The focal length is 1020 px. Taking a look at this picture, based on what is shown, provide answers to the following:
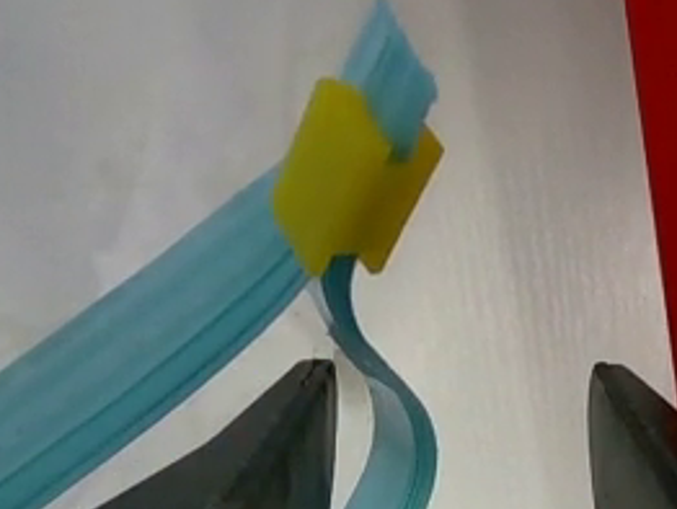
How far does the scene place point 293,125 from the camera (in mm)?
227

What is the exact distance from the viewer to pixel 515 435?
24.3 centimetres

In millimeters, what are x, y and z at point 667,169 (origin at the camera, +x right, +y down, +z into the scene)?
(43, -11, 129)

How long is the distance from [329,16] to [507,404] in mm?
99

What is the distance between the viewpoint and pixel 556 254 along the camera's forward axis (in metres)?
0.221

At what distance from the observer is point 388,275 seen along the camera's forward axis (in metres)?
0.235

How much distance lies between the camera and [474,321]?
0.234 meters

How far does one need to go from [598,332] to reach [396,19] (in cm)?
8.3

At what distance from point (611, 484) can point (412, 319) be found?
114 mm

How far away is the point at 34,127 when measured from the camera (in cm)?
24.6

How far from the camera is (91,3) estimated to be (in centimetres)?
22.9

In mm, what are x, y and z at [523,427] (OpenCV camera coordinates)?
(45, 42, 241)

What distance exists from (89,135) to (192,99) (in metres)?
0.028

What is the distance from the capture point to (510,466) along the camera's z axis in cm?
24.7

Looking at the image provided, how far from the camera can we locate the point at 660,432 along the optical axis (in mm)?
108

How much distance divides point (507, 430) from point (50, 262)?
0.393 feet

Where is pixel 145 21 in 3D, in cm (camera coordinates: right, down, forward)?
(-4.1, -5.1, 22.7)
